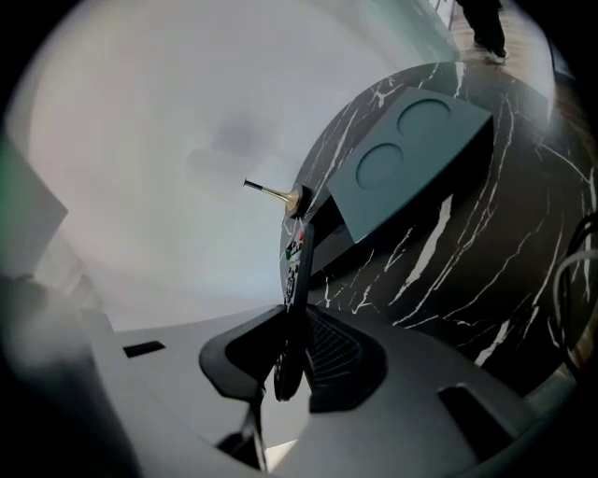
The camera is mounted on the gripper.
(1) Locate the teal container with one point.
Solution: <411, 154>
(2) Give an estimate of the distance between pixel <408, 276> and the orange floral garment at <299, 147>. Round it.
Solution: Not in view
(3) If you stretched a string from pixel <377, 153> straight to pixel <179, 286>, how long would it be? Round it.
Solution: About 113 cm
